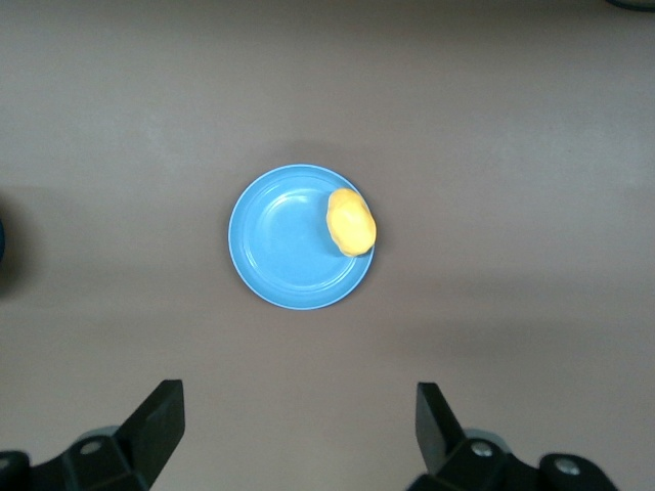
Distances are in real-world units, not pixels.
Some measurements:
Q: Measure the point at x=631, y=251 to the point at x=17, y=166, straight line.
A: around 881 mm
Q: Say the depth of the point at x=53, y=350.
A: around 584 mm
Q: distance from camera to the point at x=247, y=289?
A: around 572 mm
